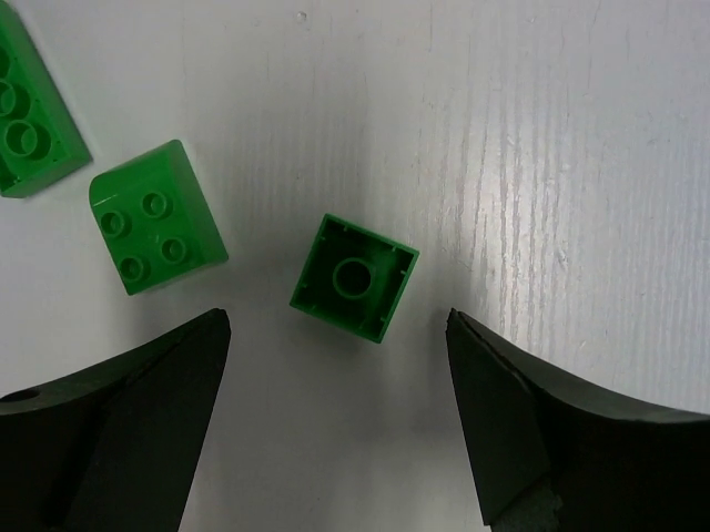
Which side edge, left or right, would the four-stud brick at (159, 217) leave the frame through if it took the shortest horizontal path out?
left
Would you need to add to the four-stud brick at (159, 217)'s x-coordinate to reach the centre's x?
yes
If the arm carries something sideways from the small brick at (355, 278) to the long brick at (28, 116), which direction does it move across the picture, left or right?
left
If this photo were flipped top-to-bottom, which side of the small brick at (355, 278) would the long brick at (28, 116) be on: right or left?
left
